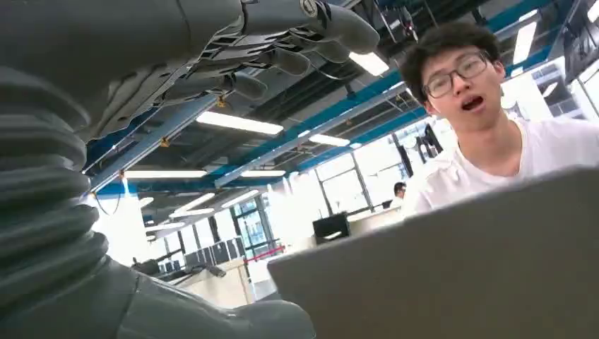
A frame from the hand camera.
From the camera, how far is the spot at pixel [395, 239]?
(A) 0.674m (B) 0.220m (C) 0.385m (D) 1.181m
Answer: B
